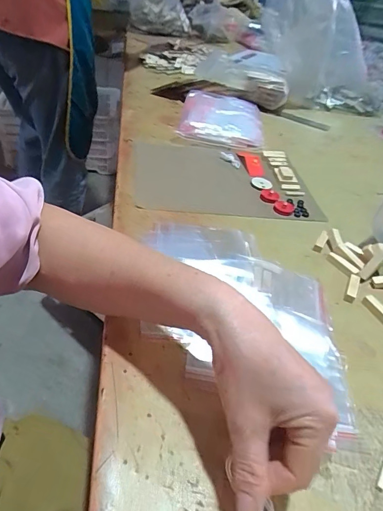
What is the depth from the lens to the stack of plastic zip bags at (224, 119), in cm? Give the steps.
Edges: (179, 119), (263, 135)
Actual size across the view ≈ 18.6 cm
Size in the image = √((263 − 179)² + (135 − 119)²) = 86 px
Focal length ≈ 360 px
Distance from the camera = focal length × actual size ÷ size in the image = 360 × 18.6 ÷ 86 = 77.9 cm
